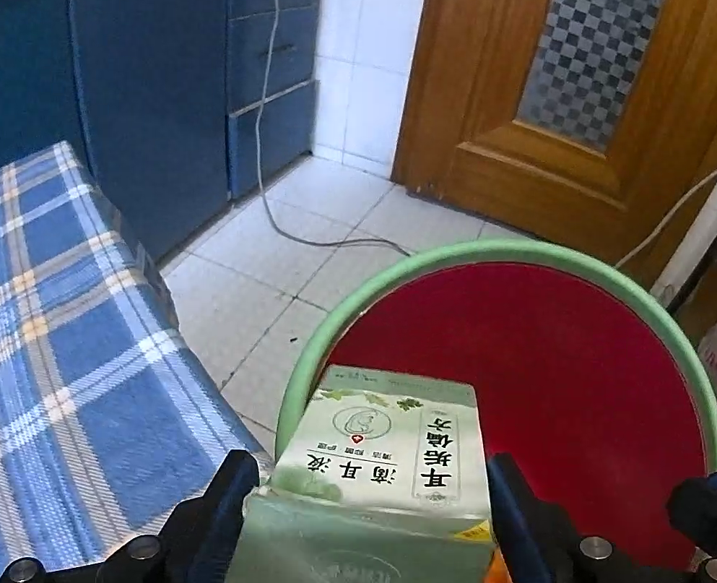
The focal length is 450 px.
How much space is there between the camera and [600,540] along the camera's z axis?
0.068 metres

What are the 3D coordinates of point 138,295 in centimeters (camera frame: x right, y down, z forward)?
(-9.9, 0.0, 18.4)

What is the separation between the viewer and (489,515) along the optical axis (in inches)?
3.56

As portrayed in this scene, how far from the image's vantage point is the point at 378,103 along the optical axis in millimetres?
1223

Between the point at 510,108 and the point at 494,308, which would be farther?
the point at 510,108

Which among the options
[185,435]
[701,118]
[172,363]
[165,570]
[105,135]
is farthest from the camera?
[701,118]

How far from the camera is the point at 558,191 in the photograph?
3.567 feet

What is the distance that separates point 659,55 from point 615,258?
0.598 meters

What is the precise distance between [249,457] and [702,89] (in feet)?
3.959

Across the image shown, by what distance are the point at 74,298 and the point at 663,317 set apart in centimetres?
32.1

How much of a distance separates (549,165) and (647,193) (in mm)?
282

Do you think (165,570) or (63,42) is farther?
(63,42)

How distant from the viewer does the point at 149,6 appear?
0.601m

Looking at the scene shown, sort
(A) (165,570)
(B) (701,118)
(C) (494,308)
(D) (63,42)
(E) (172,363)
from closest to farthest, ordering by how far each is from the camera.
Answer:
(A) (165,570), (E) (172,363), (C) (494,308), (D) (63,42), (B) (701,118)

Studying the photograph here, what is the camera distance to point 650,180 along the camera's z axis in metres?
0.965

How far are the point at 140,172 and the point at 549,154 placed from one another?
96.1 centimetres

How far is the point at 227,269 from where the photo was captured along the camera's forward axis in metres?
1.005

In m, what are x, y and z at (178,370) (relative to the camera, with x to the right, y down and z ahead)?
(-0.069, 0.029, 0.158)

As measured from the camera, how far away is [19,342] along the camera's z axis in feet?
0.517

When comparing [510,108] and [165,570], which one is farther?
[510,108]

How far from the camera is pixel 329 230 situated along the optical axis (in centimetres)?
115.1

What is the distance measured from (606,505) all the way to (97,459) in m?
0.325

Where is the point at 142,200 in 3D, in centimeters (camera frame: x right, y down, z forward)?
(-43.9, -19.5, 82.4)
